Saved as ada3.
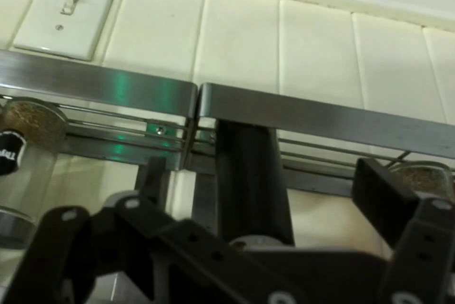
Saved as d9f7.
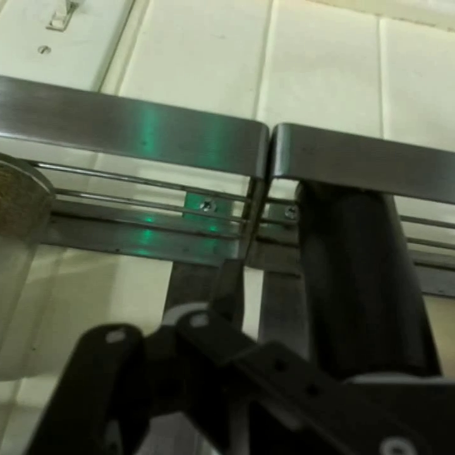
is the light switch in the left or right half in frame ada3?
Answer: left
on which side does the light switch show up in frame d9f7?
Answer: left
